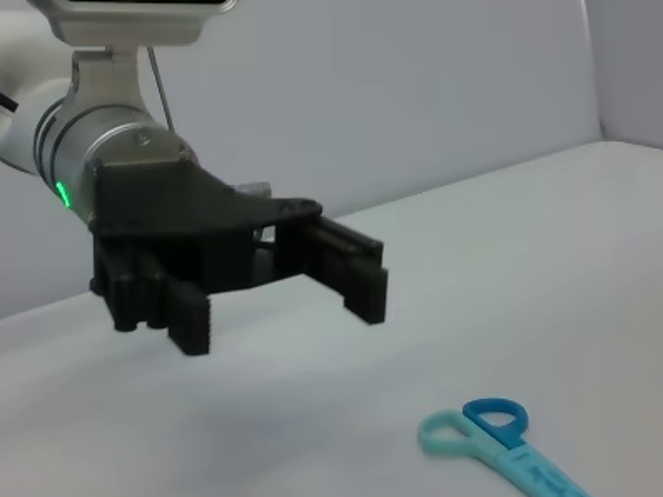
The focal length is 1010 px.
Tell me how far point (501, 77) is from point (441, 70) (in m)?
0.062

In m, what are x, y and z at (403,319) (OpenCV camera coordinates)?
(0.046, 0.046, 0.653)

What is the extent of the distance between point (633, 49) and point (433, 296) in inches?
14.44

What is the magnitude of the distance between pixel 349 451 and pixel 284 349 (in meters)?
0.158

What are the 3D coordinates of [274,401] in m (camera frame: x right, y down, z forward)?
(-0.032, 0.086, 0.574)

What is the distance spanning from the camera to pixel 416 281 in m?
0.719

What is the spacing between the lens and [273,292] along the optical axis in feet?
2.495

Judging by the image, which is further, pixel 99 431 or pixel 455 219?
pixel 455 219

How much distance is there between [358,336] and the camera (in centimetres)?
64.3

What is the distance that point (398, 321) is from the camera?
651 mm

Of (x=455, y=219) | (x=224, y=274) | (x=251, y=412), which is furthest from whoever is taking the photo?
(x=455, y=219)

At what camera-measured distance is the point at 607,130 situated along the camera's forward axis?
0.988 m

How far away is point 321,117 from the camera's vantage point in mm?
915

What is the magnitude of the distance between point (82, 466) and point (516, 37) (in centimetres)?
59.5

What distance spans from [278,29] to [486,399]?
478mm

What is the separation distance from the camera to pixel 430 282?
2.325ft

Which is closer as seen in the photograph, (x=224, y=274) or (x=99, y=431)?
(x=224, y=274)

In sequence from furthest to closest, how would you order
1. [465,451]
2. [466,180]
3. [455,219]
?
[466,180] → [455,219] → [465,451]

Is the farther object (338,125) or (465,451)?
(338,125)

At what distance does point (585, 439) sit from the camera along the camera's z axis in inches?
18.26

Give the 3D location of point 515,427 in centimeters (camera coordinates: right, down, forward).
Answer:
(8.5, 8.3, 47.3)

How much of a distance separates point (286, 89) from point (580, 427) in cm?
50.6

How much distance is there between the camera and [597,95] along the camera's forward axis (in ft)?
3.231
